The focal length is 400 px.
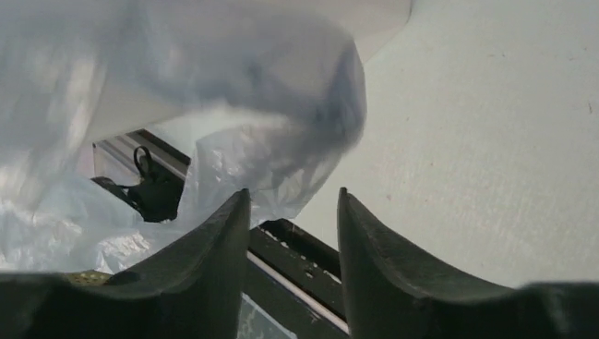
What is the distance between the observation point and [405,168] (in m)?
0.350

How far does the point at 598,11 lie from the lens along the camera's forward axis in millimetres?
235

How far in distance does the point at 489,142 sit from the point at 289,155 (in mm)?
196

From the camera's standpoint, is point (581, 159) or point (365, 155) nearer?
point (581, 159)

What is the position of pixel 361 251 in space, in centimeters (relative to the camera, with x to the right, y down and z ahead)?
(1.4, 1.9, 9.3)

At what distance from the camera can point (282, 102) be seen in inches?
6.49

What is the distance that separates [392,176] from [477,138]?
0.084m

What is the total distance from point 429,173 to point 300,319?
0.865 ft

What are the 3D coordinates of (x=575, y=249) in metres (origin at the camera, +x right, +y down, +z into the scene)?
(0.191, 0.056, 0.277)

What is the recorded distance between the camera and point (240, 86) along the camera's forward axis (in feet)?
0.532

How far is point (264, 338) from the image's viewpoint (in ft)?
1.839

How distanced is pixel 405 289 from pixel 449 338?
0.014 meters

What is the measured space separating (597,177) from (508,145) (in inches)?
2.25

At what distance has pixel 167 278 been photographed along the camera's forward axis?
2.83 inches

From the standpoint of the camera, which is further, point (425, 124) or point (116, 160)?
point (116, 160)

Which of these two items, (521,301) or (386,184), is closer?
(521,301)

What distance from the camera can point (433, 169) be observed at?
0.333 meters

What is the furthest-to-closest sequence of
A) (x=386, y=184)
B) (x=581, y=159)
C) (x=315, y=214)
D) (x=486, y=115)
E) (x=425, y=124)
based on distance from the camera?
(x=315, y=214), (x=386, y=184), (x=425, y=124), (x=486, y=115), (x=581, y=159)

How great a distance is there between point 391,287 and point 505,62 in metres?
0.263

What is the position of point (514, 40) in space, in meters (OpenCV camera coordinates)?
(0.147, -0.089, 0.268)

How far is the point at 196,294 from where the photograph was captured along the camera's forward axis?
68 millimetres

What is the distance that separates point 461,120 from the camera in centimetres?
30.7

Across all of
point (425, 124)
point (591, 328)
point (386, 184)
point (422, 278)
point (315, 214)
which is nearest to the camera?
point (591, 328)
